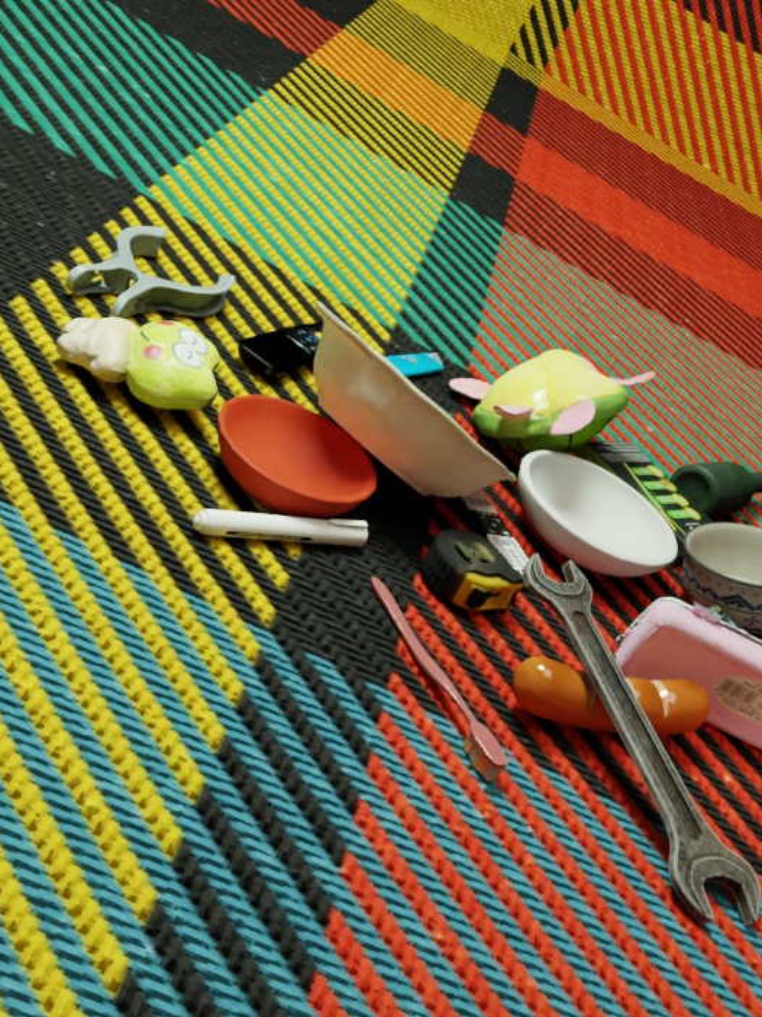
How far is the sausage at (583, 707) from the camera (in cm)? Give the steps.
Edges: (512, 683), (708, 716)
Real size parallel to the image plane ≈ 13.6 cm
Size in pixels = √((708 - 512)² + (716 - 683)²) = 199 px
Focal length ≈ 1330 px
Depth = focal length · real size / size in pixels = 1330 · 13.6 / 199 = 90.9 cm
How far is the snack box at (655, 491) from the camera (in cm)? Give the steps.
Edges: (579, 449), (684, 549)
Real size parallel to the image plane ≈ 13.5 cm
Size in pixels = √((684 - 579)² + (549 - 449)²) = 145 px
Depth = focal length · real size / size in pixels = 1330 · 13.5 / 145 = 123.8 cm
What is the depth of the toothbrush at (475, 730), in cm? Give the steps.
Edges: (370, 579), (500, 772)
Real size parallel to the image plane ≈ 15.1 cm
Size in pixels = √((500 - 370)² + (772 - 579)²) = 233 px
Depth = focal length · real size / size in pixels = 1330 · 15.1 / 233 = 86.2 cm
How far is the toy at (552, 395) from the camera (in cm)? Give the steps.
Edges: (474, 426), (654, 371)
Real size parallel to the image plane ≈ 17.2 cm
Size in pixels = √((654 - 474)² + (426 - 371)²) = 188 px
Depth = focal length · real size / size in pixels = 1330 · 17.2 / 188 = 121.7 cm
